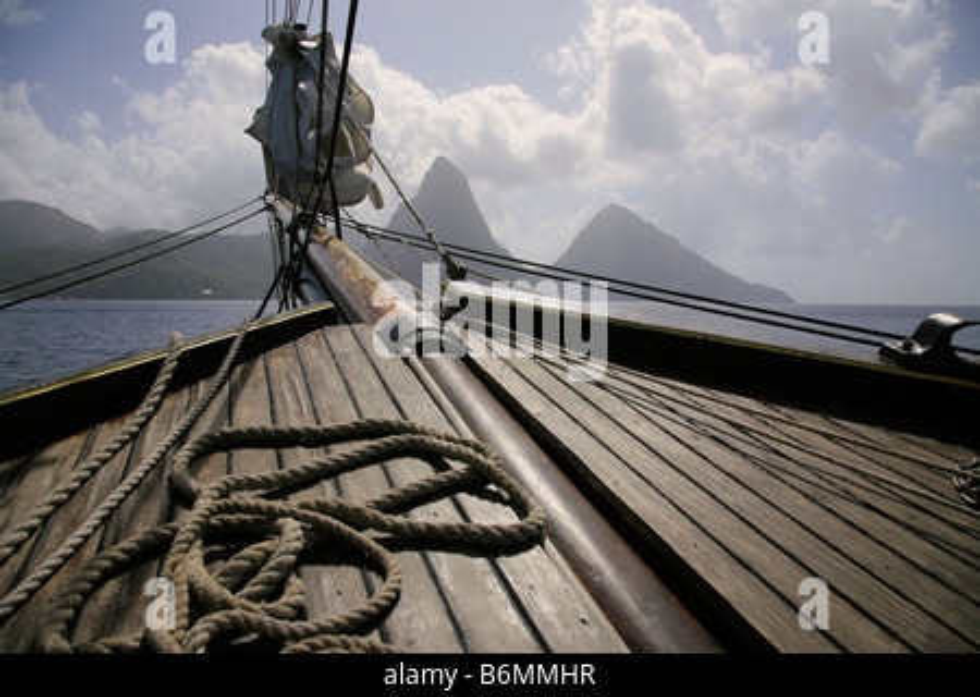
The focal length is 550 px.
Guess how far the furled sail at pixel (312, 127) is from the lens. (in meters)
5.08 meters
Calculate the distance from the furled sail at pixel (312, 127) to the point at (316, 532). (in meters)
4.90 meters
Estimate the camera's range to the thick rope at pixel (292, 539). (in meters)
0.96 meters
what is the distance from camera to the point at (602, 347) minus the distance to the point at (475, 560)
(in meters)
0.97 meters
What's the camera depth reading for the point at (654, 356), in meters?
1.92 meters
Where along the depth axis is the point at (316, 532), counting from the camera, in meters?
1.01 meters
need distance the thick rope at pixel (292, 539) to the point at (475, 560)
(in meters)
0.33 meters
